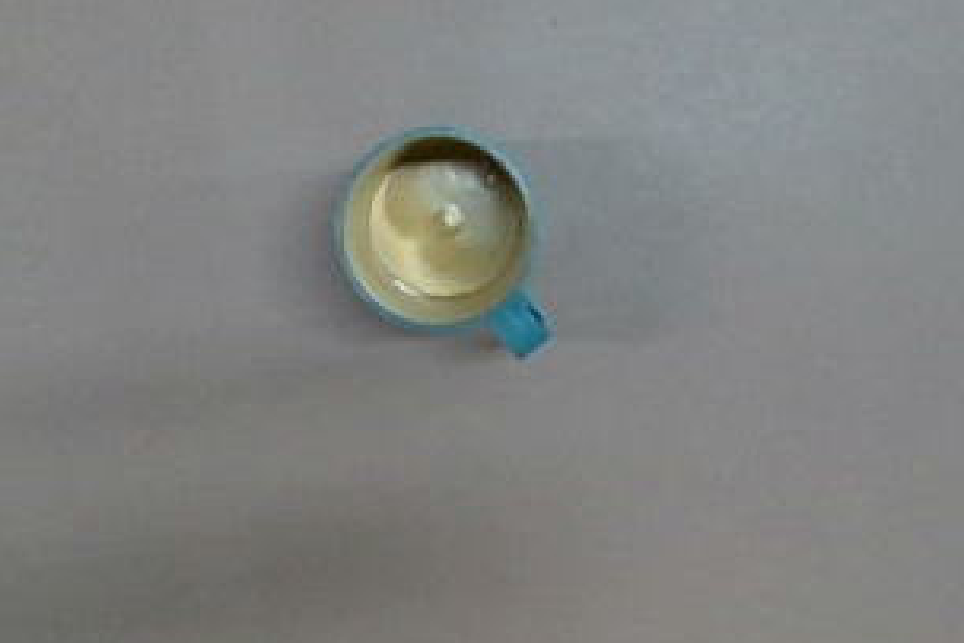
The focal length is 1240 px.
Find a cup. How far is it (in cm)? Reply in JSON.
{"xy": [437, 227], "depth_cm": 59.8}
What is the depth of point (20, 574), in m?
0.62
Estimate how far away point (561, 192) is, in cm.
59.7
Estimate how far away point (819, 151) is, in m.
0.59
